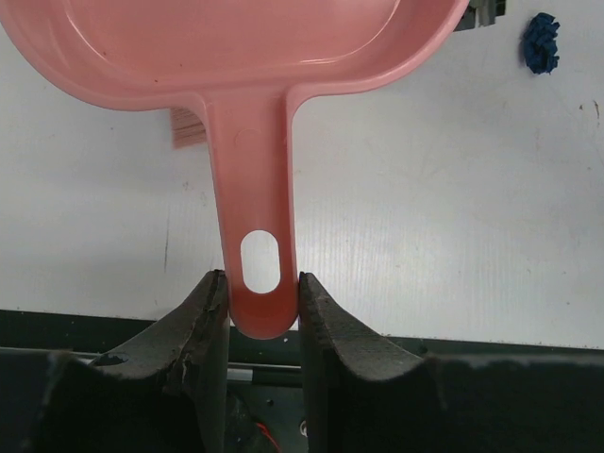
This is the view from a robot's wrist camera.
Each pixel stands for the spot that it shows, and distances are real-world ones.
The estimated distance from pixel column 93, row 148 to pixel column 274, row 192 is 0.295 meters.
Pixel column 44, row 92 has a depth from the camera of 0.352 meters.
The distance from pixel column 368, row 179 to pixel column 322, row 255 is 0.082 meters.
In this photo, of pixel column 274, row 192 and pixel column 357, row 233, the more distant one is pixel column 357, row 233.
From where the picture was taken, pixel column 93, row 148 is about 0.355 meters away.
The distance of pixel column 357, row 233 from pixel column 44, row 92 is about 0.311 meters.
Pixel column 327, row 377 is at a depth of 0.069 meters.
